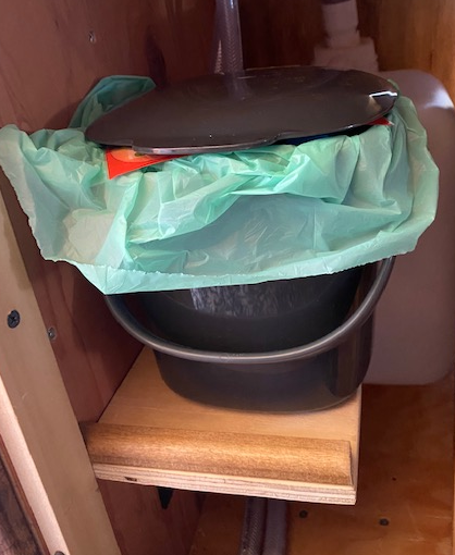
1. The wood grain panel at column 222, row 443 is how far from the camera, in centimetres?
70.5 cm
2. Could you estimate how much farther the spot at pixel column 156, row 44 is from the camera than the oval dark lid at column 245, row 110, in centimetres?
21.3 cm
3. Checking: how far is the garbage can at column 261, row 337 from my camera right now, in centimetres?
68.3 cm
